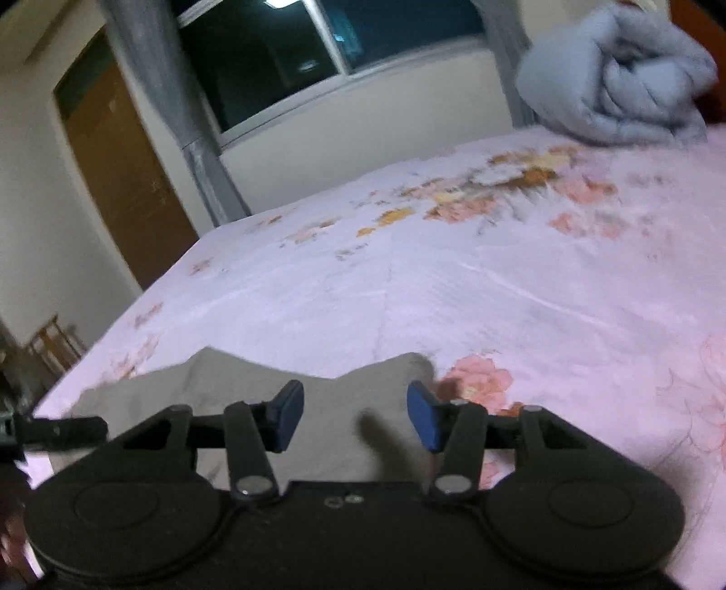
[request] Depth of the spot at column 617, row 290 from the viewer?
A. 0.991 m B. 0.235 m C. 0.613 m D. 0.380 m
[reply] B
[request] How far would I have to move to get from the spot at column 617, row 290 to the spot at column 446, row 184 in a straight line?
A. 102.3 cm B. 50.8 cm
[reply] B
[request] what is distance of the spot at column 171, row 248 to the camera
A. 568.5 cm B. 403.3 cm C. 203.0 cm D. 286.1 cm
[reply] C
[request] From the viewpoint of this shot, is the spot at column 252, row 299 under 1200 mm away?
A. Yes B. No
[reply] A
